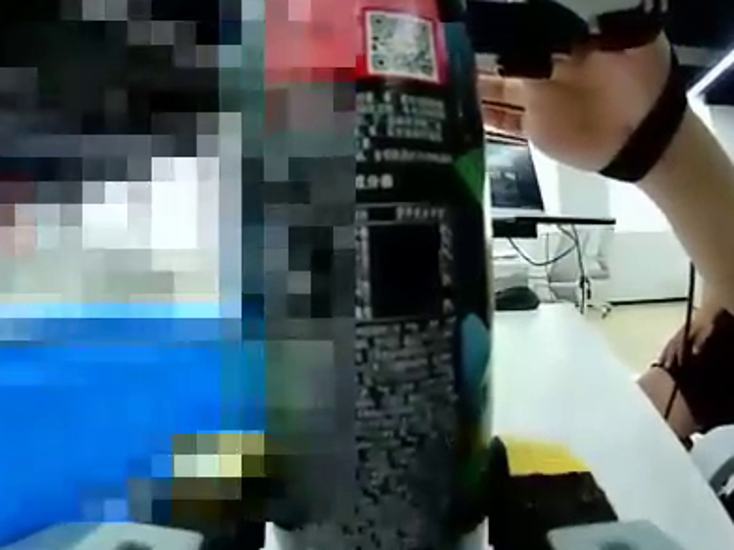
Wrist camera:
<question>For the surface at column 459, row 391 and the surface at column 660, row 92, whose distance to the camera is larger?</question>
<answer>The surface at column 660, row 92 is farther.</answer>
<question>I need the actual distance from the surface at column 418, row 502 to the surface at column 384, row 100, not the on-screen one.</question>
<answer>Estimated: 8 cm.</answer>
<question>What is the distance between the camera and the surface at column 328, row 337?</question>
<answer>About 7 cm.</answer>
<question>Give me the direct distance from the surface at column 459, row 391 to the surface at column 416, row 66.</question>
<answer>Straight line: 6 cm.</answer>
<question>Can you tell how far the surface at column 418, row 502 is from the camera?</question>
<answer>The camera is 7 cm from the surface at column 418, row 502.</answer>
